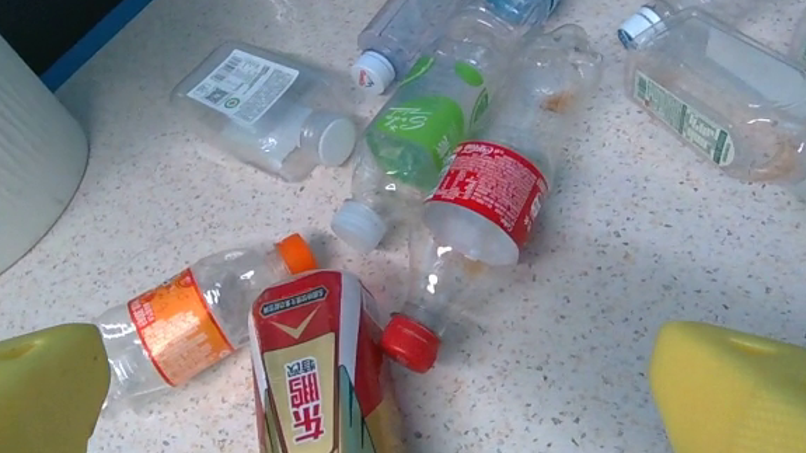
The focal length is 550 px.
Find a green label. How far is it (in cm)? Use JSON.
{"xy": [697, 128], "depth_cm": 31.9}
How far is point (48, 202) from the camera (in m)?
0.473
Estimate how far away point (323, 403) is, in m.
0.249
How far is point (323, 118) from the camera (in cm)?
39.9
